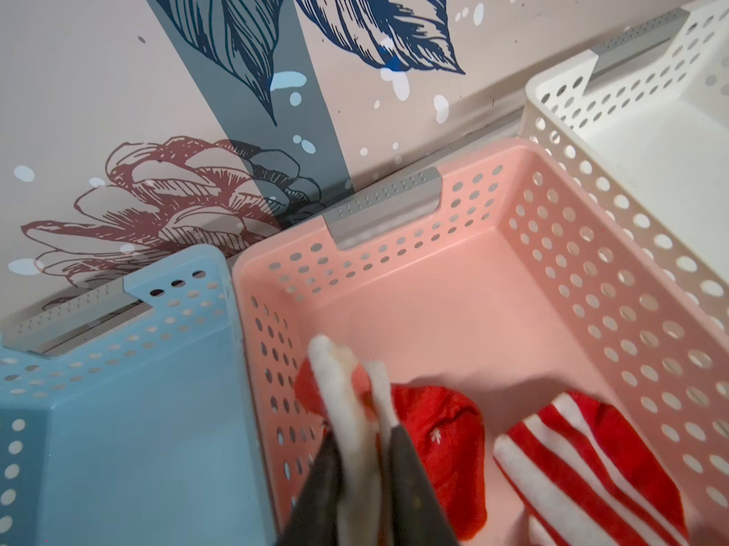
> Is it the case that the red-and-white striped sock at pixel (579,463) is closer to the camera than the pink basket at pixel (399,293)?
Yes.
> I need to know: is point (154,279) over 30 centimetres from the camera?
No.
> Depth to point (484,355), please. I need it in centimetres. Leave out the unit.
22.4
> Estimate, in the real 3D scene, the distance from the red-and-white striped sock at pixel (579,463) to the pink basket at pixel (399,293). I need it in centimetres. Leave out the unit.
14.4
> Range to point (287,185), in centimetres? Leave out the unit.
29.9
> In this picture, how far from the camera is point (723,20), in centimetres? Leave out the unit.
24.2
